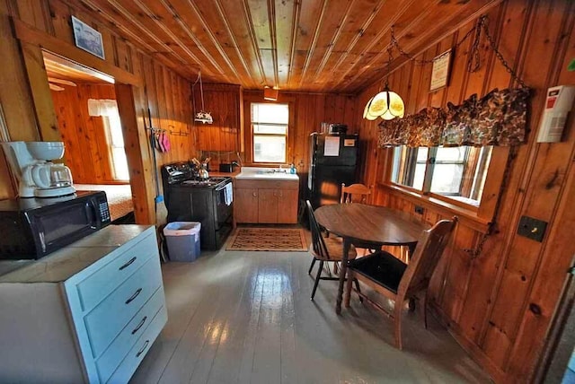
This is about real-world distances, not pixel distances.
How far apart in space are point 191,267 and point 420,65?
3403mm

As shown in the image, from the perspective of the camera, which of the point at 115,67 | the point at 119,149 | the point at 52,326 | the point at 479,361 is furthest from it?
the point at 119,149

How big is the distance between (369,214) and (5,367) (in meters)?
2.47

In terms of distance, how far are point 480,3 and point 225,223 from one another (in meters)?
3.89

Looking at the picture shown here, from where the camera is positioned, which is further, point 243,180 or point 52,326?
point 243,180

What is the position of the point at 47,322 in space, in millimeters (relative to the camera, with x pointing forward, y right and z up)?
(901, -1030, -560)

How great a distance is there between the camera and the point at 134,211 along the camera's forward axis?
8.04 feet

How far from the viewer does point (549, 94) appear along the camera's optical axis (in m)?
1.08

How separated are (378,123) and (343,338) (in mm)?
2778

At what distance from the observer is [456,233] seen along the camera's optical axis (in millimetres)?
1699

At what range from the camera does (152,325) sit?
1.45m

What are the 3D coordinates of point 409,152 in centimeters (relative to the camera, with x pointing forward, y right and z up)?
(257, 149, 48)

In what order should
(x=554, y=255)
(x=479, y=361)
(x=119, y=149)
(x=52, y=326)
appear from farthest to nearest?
(x=119, y=149) > (x=479, y=361) > (x=554, y=255) > (x=52, y=326)

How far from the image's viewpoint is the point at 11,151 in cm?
116

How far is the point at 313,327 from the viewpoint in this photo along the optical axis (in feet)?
5.66

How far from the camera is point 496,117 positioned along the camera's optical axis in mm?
1338

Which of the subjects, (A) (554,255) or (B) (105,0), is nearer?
(A) (554,255)

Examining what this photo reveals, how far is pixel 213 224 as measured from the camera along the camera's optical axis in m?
2.90

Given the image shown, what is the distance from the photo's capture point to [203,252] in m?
2.88

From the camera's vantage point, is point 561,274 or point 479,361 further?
point 479,361

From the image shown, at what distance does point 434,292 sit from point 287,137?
333 centimetres

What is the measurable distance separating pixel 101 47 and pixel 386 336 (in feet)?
11.0

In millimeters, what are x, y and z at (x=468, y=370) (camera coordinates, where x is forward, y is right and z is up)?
(1414, 1218, -1206)
